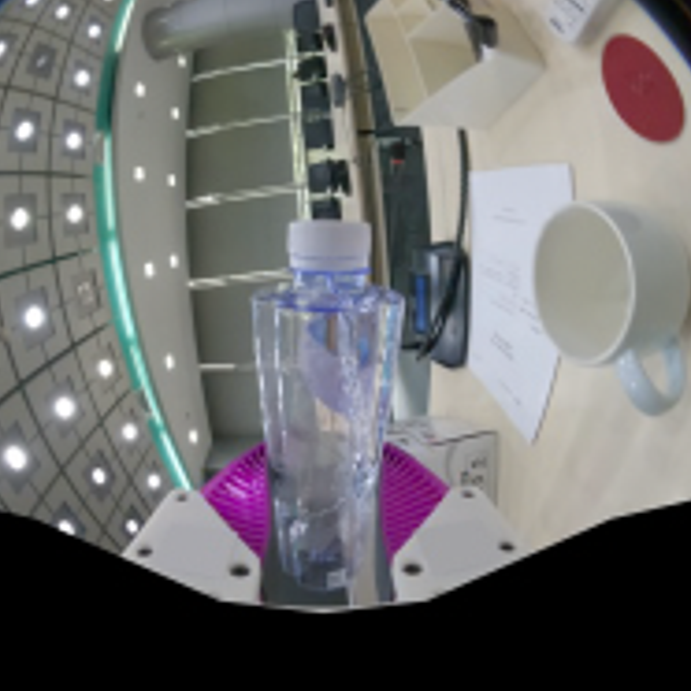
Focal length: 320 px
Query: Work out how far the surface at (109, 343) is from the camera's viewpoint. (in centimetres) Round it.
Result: Roughly 251 centimetres from the viewpoint.
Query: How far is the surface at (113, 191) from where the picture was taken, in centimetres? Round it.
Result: 247 centimetres from the camera.
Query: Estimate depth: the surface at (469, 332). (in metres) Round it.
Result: I'd say 0.47 metres.
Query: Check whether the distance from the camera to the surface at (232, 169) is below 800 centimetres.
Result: Yes.
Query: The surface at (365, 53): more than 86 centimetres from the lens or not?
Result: Yes.
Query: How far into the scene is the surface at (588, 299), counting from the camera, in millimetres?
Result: It's 159 millimetres away.
